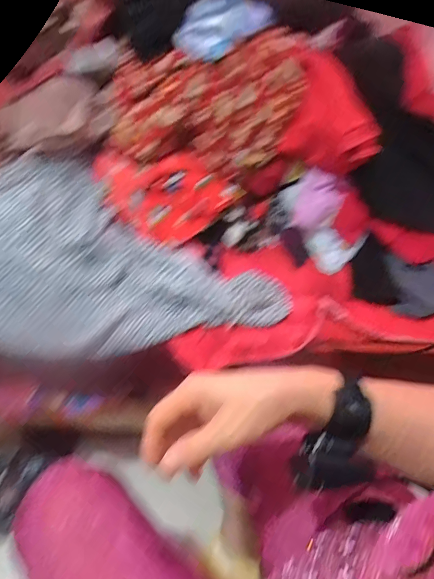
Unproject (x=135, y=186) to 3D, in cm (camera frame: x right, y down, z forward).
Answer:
(-12.5, -15.7, 62.0)

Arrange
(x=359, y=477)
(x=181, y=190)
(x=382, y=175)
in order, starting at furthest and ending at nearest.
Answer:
(x=382, y=175) > (x=181, y=190) > (x=359, y=477)

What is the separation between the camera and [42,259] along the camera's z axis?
1.749ft

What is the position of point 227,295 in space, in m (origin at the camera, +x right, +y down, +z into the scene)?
(0.015, 0.008, 0.567)

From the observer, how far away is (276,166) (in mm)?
568

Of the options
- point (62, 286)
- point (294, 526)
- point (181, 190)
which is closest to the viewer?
point (294, 526)

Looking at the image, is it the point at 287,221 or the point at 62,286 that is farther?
the point at 287,221

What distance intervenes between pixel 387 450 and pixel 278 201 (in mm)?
371

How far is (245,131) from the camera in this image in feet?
1.856

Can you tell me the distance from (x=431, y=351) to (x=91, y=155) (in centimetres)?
57.3

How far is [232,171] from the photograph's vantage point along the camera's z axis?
0.596 meters

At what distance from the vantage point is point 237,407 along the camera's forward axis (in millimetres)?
314

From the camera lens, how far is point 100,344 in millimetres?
550

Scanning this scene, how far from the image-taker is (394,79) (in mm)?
610

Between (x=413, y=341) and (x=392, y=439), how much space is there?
0.844 ft

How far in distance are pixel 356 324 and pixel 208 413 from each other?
319 mm

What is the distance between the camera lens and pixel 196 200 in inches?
23.14

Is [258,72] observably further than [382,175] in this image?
No

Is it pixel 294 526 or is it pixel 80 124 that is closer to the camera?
pixel 294 526

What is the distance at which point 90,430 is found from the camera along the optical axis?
77.3 centimetres

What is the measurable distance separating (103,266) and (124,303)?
0.057 m

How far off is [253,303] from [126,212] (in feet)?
0.783

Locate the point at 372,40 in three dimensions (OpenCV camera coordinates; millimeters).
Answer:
(237, -379, 622)
